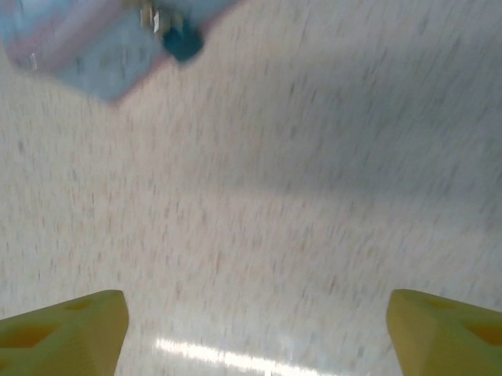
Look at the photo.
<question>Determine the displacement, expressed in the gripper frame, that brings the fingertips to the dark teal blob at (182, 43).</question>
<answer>51 mm to the left, 71 mm up, 169 mm forward</answer>
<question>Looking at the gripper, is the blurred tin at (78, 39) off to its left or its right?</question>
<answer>left</answer>
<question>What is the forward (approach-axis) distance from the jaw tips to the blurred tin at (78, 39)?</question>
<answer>approximately 136 mm</answer>
